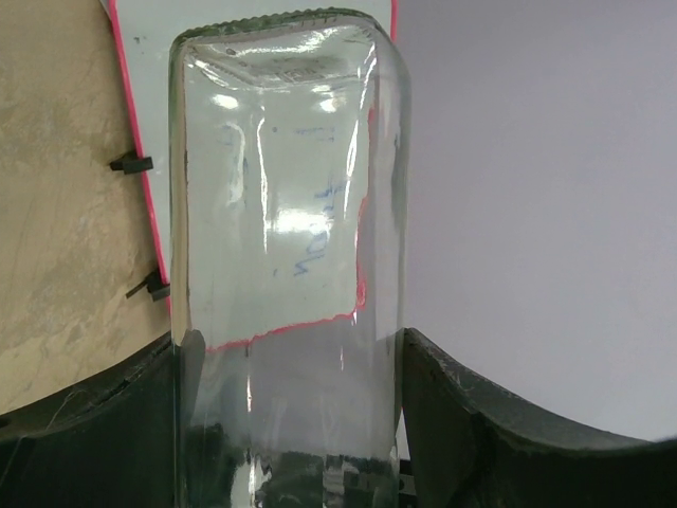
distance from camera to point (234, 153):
13cm
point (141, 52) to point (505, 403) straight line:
47cm
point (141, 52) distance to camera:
43cm
